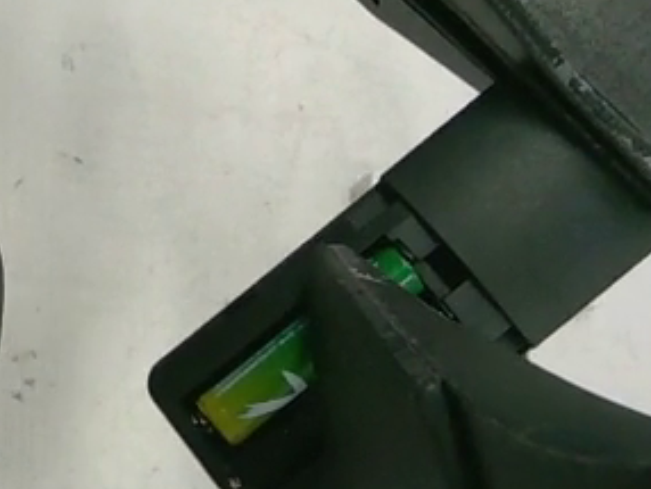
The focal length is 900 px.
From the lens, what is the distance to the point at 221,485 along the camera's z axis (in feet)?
0.50

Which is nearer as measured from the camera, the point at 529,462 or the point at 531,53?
the point at 529,462

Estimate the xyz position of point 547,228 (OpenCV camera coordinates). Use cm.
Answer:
(3.6, -0.3, 15.5)

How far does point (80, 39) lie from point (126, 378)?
0.563 ft

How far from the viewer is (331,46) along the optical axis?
51.6 centimetres

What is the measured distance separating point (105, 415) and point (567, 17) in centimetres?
28.5

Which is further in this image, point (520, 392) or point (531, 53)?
point (531, 53)

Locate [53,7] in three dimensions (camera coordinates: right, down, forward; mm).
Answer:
(-137, -120, 432)

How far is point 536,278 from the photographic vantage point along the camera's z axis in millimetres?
155

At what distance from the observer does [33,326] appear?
0.37 m

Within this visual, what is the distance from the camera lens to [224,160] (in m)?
0.45

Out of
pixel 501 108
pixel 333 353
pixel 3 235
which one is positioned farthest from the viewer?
pixel 3 235

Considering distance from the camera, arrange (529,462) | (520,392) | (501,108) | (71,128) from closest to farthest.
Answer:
1. (529,462)
2. (520,392)
3. (501,108)
4. (71,128)

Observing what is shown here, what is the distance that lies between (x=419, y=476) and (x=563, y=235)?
0.237ft

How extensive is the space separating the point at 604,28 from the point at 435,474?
9.1 cm

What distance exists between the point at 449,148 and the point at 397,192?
0.01 meters

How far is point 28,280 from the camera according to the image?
14.96 inches

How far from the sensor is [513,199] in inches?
6.11

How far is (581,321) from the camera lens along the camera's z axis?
53.7 centimetres

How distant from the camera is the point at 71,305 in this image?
1.267 ft

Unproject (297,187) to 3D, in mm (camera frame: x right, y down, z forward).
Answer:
(-16, -30, 470)

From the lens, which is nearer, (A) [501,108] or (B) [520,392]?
(B) [520,392]

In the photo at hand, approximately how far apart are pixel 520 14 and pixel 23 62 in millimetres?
323
